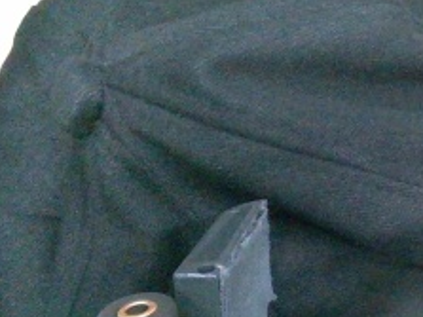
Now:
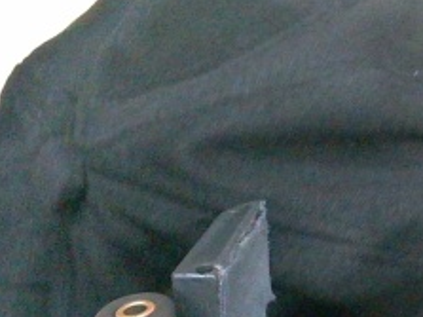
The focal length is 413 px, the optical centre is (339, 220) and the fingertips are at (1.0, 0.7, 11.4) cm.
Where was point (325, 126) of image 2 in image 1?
[338, 56]
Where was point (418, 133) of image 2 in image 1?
out of view
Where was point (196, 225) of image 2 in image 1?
[211, 145]
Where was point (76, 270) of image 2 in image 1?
[88, 198]
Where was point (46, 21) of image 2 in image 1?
out of view
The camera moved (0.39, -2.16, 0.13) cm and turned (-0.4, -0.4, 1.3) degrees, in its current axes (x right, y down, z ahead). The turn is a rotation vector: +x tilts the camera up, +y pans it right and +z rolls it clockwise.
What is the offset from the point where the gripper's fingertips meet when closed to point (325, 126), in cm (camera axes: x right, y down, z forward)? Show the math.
In image 1: (338, 56)
Lens distortion: small
Without the rotation = (338, 56) rotated by (0.4, 0.4, -1.3) degrees = (337, 53)
Parallax in y = 53 − 126 = -73 px
Pixels from centre = 53 − 220 = -167 px
Depth = (focal length × move down − pixels from centre × move ahead) / parallax = (413 × (-2.16) − (-167) × 0.13) / (-73) = (-892.08 − (-21.71)) / (-73) = -870.37 / (-73) = 11.9 cm
Right of the camera = (x − centre x) × depth / focal length = (325 − 339) × 11.9 / 413 = -0.4 cm
Down from the camera = (y − centre y) × depth / focal length = (126 − 220) × 11.9 / 413 = -2.7 cm
From the fingertips = (right, down, depth) − fingertips = (-0.4, -2.7, 11.9) − (1.0, 0.7, 11.4) = (-1.4, -3.4, 0.5) cm
Would closing now pinch that exact spot? no
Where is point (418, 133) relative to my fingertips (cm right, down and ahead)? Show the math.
In image 1: out of view, so can't triangulate
Depth ≈ 13.1 cm
Right of the camera = (x − centre x) × depth / focal length = (418 − 339) × 13.1 / 413 = 2.5 cm
Down from the camera = (y − centre y) × depth / focal length = (133 − 220) × 13.1 / 413 = -2.8 cm
From the fingertips = (right, down, depth) − fingertips = (2.5, -2.8, 13.1) − (1.0, 0.7, 11.4) = (1.5, -3.5, 1.7) cm
Would closing now pinch that exact spot? no
